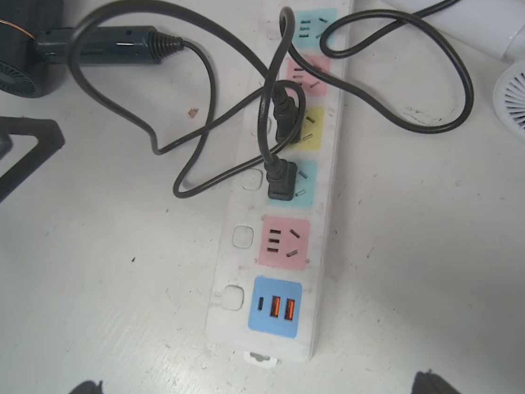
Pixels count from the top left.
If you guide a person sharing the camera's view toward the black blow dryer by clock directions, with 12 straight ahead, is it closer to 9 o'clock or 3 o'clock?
9 o'clock

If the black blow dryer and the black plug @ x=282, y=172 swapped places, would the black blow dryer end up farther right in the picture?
yes

